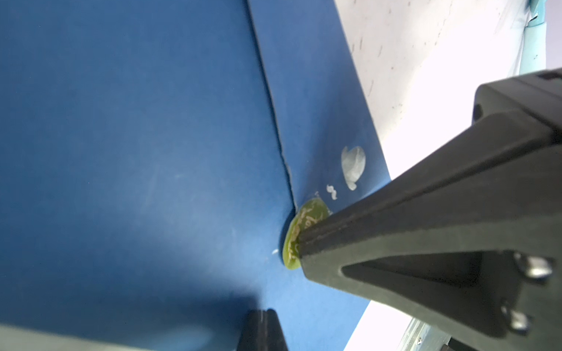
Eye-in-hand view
### What's the z-distance of the spot at x=255, y=101 from the camera, in centimeters?
7.3 centimetres

### How far off is the spot at x=259, y=120 from the spot at x=354, y=270, in centimeters?
6.3 centimetres

### How far off is the green wax seal at x=306, y=218 from whoever took this picture, in centimeters?
10.2 centimetres

### Which one is closer to the lens, the spot at x=397, y=277 or the spot at x=255, y=71, in this image?
the spot at x=255, y=71

### Can you tell if the spot at x=407, y=239 is more than 10 centimetres away from the camera?
no

### distance camera the spot at x=259, y=120
(in centimeters)
7.5 centimetres

